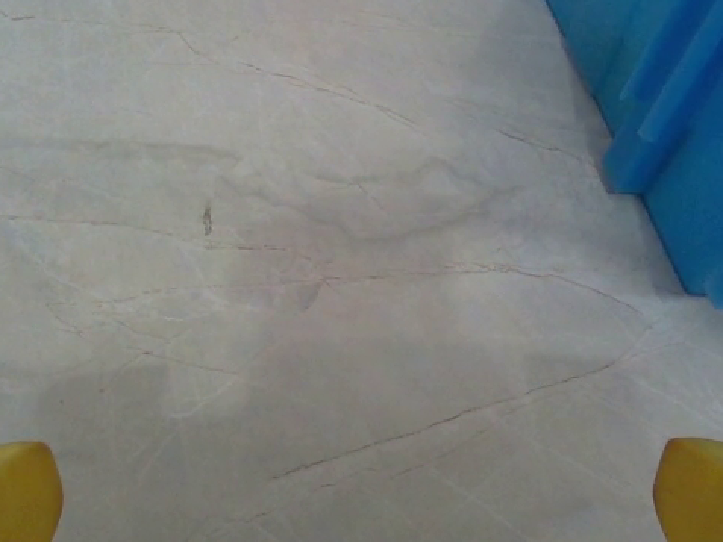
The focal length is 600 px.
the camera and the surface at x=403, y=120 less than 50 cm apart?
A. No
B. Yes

B. Yes

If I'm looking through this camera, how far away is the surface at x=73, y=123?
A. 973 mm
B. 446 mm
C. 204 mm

C. 204 mm

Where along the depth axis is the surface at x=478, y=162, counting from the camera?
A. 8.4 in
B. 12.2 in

A. 8.4 in

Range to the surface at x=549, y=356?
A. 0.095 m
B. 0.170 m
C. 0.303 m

B. 0.170 m

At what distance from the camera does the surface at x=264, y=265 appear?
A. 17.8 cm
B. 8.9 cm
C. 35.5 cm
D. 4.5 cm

A. 17.8 cm

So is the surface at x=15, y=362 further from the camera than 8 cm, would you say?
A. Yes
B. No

A. Yes

